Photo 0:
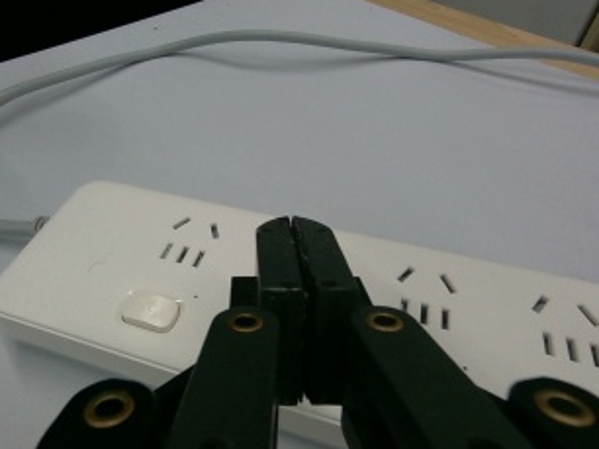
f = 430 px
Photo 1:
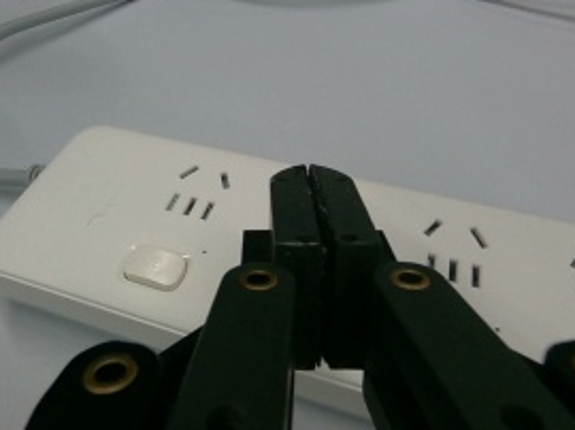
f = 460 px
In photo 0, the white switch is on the left.
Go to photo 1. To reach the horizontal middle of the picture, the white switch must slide right.
